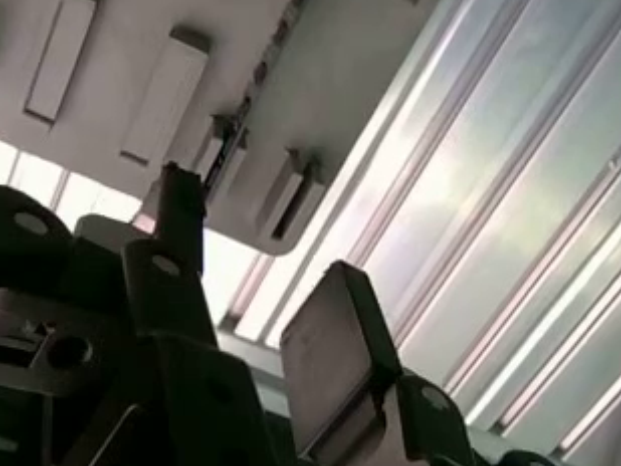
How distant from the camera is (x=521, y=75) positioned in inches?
13.80

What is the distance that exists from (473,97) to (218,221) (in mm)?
121

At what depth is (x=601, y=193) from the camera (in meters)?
0.38

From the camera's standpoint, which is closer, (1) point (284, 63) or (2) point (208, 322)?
(2) point (208, 322)

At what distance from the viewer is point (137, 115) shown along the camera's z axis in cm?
32.8

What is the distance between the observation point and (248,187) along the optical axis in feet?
1.16

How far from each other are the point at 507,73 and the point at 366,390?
252 mm

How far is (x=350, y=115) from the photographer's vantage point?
0.34m

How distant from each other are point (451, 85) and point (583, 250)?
10.6 cm

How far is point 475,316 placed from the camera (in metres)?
0.40

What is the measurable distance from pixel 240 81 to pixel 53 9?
79 mm

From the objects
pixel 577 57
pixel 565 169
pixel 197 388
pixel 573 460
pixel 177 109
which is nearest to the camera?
pixel 197 388

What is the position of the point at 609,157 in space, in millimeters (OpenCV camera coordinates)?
(129, -32, 371)

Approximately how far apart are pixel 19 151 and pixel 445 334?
223 millimetres

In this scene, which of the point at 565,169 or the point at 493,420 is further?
the point at 493,420

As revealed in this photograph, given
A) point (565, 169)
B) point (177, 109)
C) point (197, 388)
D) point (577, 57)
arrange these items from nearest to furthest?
point (197, 388), point (177, 109), point (577, 57), point (565, 169)

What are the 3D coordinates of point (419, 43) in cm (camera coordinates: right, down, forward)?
(4.3, -7.6, 34.0)

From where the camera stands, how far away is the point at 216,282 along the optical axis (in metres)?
0.38

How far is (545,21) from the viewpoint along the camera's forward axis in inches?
13.43

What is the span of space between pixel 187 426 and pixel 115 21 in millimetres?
266

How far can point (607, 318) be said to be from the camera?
1.339ft

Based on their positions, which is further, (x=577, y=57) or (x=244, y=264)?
(x=244, y=264)

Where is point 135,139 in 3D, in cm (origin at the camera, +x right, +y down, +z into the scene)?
(-7.3, -3.9, 33.1)
